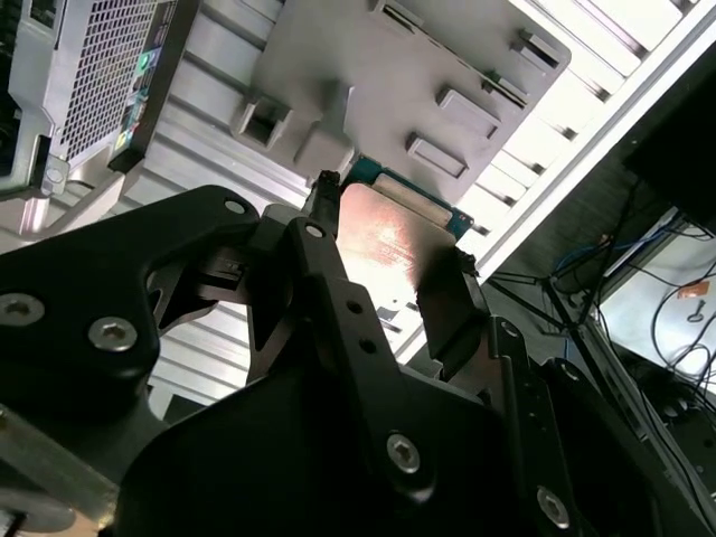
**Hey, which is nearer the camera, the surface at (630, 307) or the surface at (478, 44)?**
The surface at (478, 44)

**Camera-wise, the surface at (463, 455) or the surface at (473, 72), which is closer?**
The surface at (463, 455)

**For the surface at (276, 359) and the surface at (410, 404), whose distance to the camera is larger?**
The surface at (276, 359)

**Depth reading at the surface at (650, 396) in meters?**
1.754 meters

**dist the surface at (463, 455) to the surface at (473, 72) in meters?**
0.350 meters

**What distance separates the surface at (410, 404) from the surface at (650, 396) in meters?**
2.109 meters

